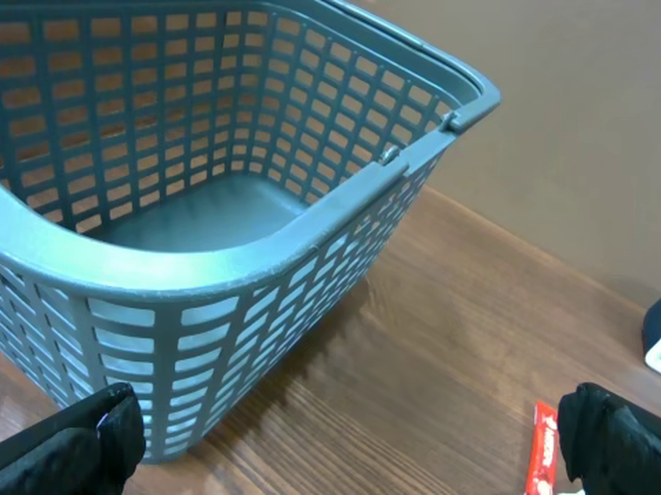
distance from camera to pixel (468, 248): 71 centimeters
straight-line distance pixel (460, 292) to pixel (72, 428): 59 centimeters
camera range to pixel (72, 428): 8 centimeters
